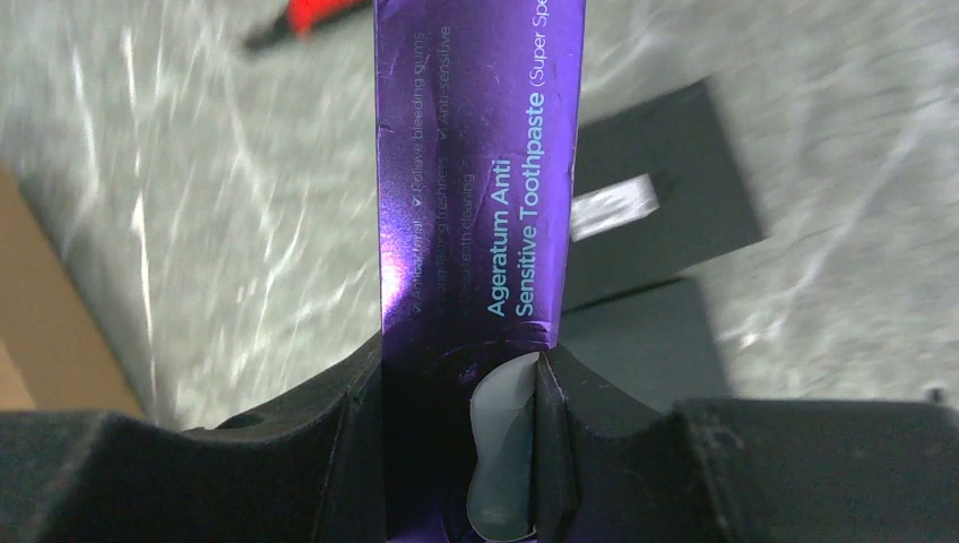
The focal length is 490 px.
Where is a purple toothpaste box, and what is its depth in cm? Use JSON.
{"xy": [477, 59], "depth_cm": 9.7}
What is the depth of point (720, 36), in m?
0.302
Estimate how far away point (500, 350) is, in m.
0.111
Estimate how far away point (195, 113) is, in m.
0.334
